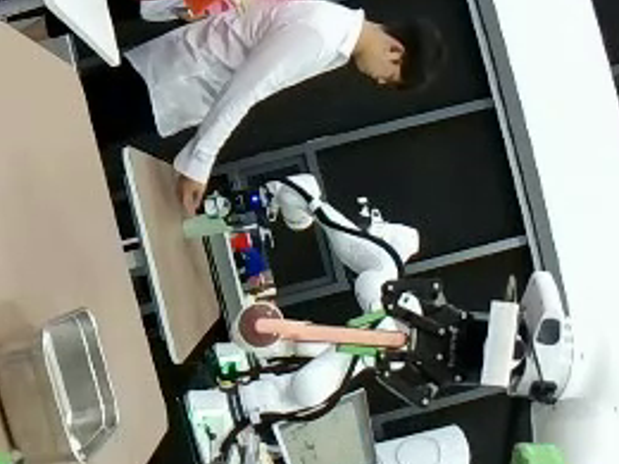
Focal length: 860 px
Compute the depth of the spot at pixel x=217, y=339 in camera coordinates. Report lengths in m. 3.23m
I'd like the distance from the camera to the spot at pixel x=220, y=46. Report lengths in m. 2.58m
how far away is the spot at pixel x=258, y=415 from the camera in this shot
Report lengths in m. 2.34m
